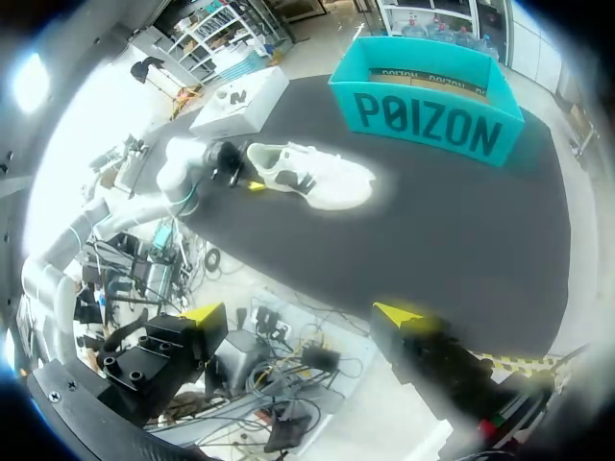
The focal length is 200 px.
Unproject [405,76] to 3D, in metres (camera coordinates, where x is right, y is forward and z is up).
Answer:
(0.325, 0.421, 0.483)

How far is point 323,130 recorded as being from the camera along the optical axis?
50.2 centimetres

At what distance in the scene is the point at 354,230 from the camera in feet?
1.294

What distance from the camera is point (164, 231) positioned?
1.928m

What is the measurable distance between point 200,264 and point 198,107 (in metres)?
3.421

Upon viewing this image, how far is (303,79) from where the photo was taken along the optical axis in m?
0.628

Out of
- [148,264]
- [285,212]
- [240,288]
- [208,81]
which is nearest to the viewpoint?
[285,212]

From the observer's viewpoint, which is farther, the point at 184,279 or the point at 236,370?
the point at 184,279

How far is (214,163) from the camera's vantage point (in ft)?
1.546

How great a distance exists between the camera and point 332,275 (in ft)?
1.275

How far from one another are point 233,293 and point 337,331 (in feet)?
2.752

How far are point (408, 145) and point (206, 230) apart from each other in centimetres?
61.7

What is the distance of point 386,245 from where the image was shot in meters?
0.358

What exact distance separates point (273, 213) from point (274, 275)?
0.149 meters

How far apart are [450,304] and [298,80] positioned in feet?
2.841

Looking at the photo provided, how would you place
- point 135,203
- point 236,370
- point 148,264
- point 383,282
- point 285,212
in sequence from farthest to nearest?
point 148,264 > point 236,370 > point 135,203 > point 285,212 > point 383,282

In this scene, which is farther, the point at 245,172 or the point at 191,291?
the point at 191,291

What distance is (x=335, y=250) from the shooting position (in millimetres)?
400

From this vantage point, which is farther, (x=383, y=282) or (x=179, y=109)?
(x=179, y=109)

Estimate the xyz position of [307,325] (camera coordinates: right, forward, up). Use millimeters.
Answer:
(40, 1021, -499)

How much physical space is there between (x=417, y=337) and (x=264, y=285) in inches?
51.63

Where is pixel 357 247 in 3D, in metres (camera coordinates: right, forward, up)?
(0.111, 0.381, -0.028)

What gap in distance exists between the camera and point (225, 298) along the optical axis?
1.450 m
